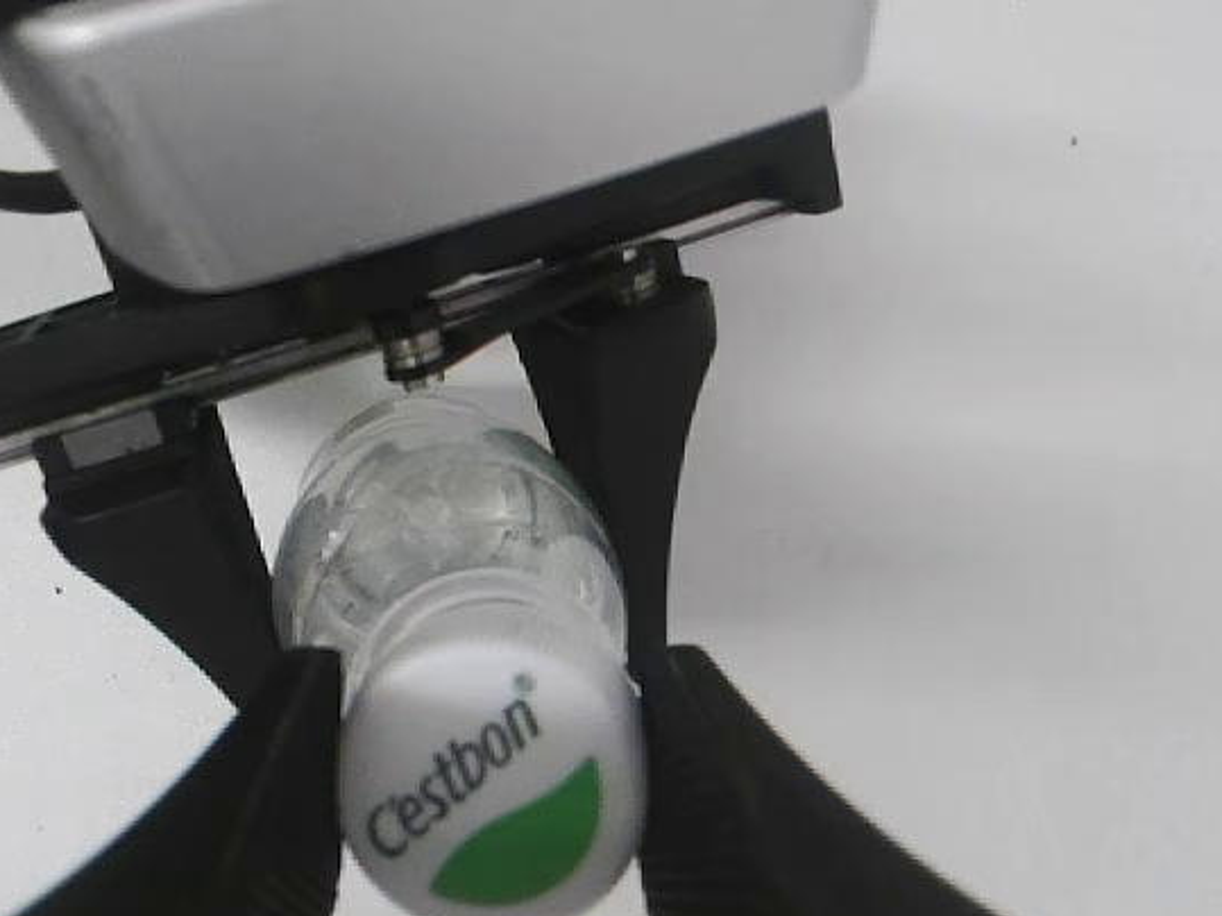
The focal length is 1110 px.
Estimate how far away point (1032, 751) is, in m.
0.32
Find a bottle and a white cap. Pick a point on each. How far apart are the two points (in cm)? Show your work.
Bottle: at (447, 815), depth ≈ 10.6 cm
White cap: at (493, 760), depth ≈ 10.5 cm
Offset across the image ≈ 0.7 cm
Depth offset = 10.6 - 10.5 = 0.1 cm
Straight-line distance = √(offset across the image² + depth offset²) = √(0.7² + 0.1²) = 0.7 cm
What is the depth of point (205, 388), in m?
0.17
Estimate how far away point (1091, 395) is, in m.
0.31
